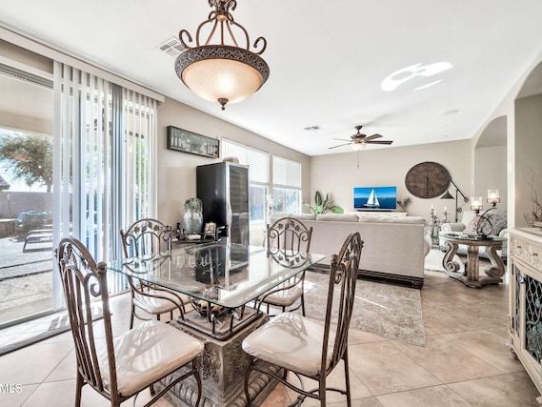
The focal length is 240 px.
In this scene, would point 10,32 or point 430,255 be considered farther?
point 430,255

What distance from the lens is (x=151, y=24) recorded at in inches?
78.8

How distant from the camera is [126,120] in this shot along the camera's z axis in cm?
295

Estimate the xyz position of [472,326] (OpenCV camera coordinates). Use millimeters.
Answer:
(1845, 1128, 2352)

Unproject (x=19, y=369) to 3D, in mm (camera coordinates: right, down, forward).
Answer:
(-1732, 1138, 1584)

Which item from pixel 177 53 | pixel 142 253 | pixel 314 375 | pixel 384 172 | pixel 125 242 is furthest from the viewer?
pixel 384 172

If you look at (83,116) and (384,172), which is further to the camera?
(384,172)

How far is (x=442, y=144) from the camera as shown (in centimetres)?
657

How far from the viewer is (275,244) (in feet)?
15.5

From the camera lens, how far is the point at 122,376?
3.16ft

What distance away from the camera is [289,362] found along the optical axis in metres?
1.12

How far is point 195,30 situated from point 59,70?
1484 millimetres

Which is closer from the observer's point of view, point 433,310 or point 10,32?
point 10,32

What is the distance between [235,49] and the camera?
1.33m

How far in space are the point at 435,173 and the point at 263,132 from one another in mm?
4712

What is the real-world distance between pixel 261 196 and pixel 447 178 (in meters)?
4.80

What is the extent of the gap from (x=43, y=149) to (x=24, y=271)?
1225 millimetres

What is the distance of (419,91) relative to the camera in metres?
3.47

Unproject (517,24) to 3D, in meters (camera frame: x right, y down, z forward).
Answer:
(2.08, -1.52, 2.19)

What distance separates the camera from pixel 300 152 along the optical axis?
24.7 feet

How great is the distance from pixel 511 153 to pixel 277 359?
4176 mm

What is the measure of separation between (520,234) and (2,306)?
420 cm

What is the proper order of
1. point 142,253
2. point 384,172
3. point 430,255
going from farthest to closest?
point 384,172 > point 430,255 > point 142,253
